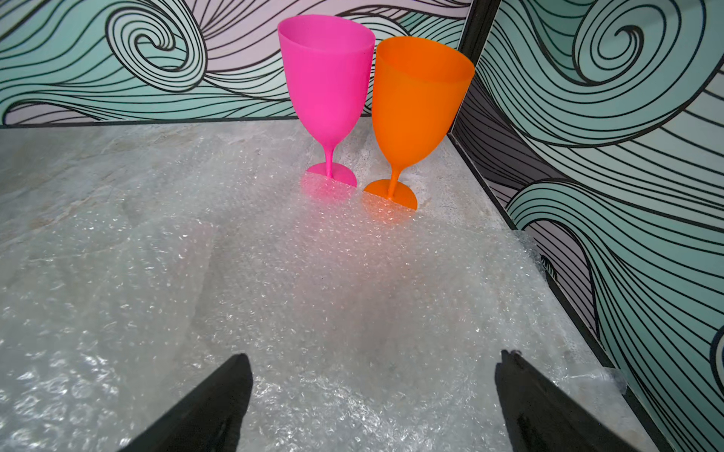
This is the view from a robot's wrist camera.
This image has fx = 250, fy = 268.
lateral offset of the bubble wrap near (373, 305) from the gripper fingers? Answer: 4 millimeters to the right.
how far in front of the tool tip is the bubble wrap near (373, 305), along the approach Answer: About 131 millimeters.
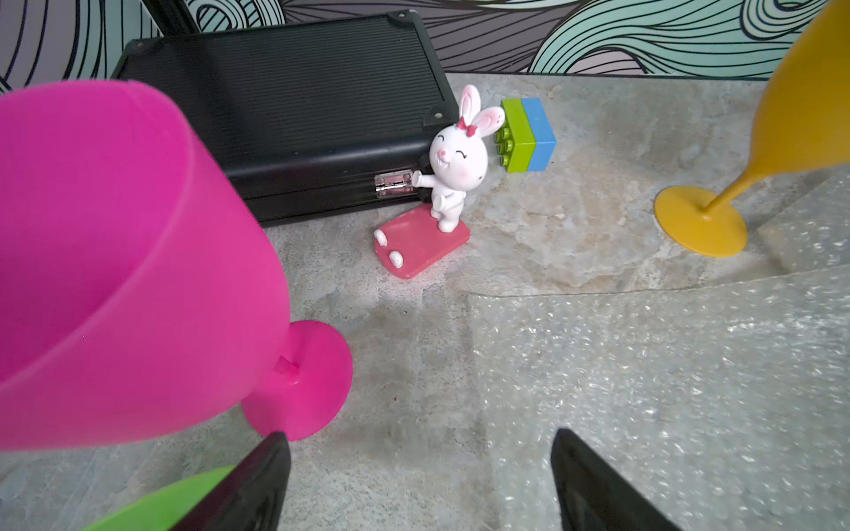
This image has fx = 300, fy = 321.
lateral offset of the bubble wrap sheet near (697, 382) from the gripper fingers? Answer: 186 millimeters to the right.
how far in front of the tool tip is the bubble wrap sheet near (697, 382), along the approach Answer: About 83 millimeters.
